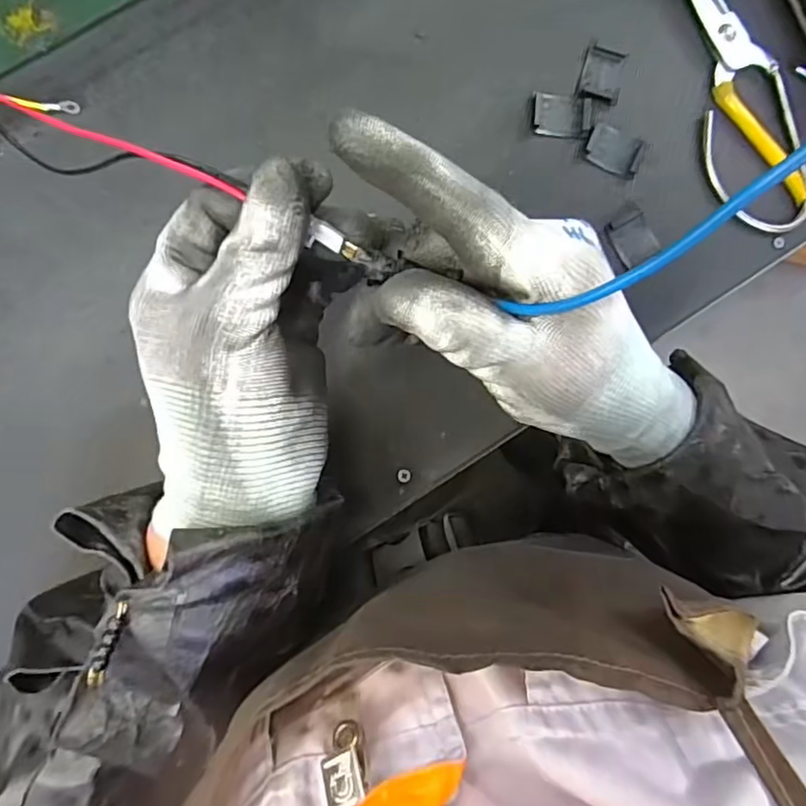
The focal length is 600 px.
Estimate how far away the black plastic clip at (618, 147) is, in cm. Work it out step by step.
Endpoints: (586, 139), (641, 163)
True size: about 3.6 cm
Size in pixels = sqrt((641 - 586)^2 + (163 - 139)^2) = 60 px
Distance from the camera = focal length * true size / size in pixels = 600 * 3.6 / 60 = 36.0 cm
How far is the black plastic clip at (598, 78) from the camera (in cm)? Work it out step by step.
Endpoints: (607, 48), (594, 99)
True size: about 3.3 cm
Size in pixels = sqrt((607 - 594)^2 + (99 - 48)^2) = 53 px
Distance from the camera = focal length * true size / size in pixels = 600 * 3.3 / 53 = 37.4 cm
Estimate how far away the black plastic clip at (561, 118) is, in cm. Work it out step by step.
Endpoints: (531, 115), (592, 115)
True size: about 3.8 cm
Size in pixels = 592 - 531 = 61 px
Distance from the camera = focal length * true size / size in pixels = 600 * 3.8 / 61 = 37.4 cm
